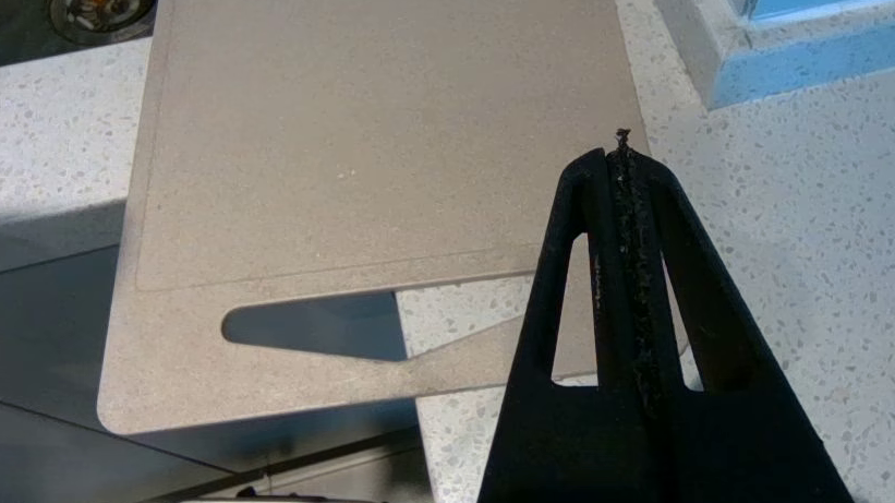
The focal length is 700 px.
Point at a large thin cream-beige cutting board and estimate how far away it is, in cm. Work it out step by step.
Location: (388, 66)
Opposite edges: (139, 136), (634, 95)
Apparent size = sqrt((634 - 139)**2 + (136 - 95)**2) = 497 px
Physical size ~ 24.9 cm
Depth = focal length * physical size / apparent size = 700 * 24.9 / 497 = 35.1 cm
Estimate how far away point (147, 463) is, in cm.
82.1
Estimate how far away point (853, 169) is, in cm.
32.8
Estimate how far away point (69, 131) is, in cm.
34.9
